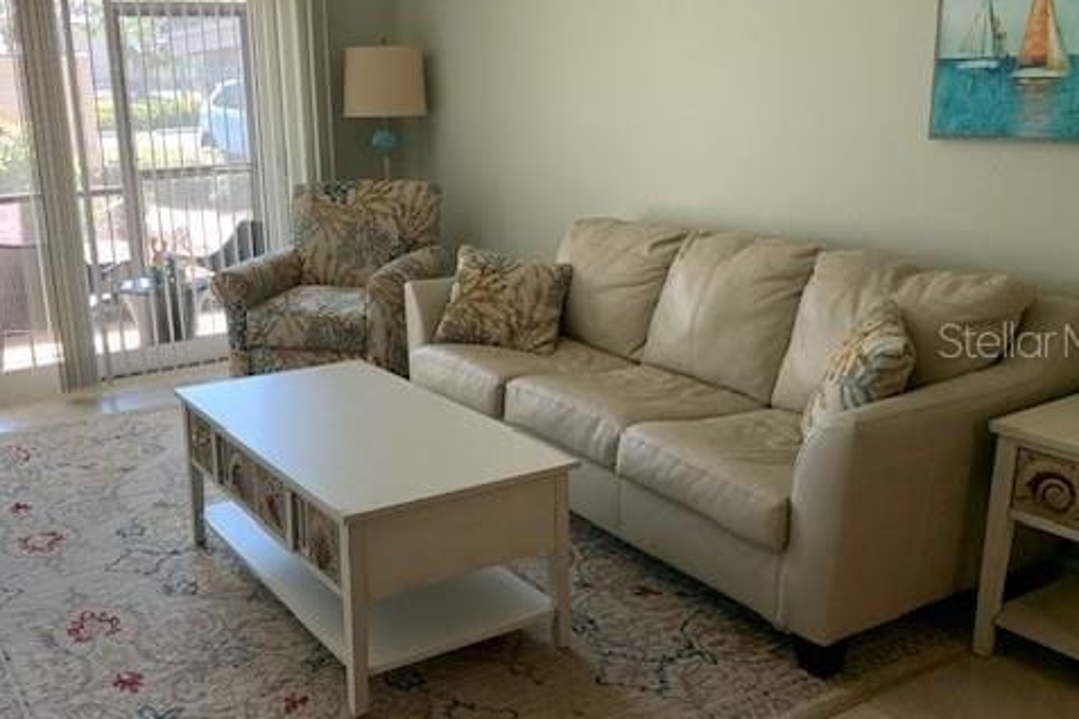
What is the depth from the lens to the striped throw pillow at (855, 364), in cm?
244.9
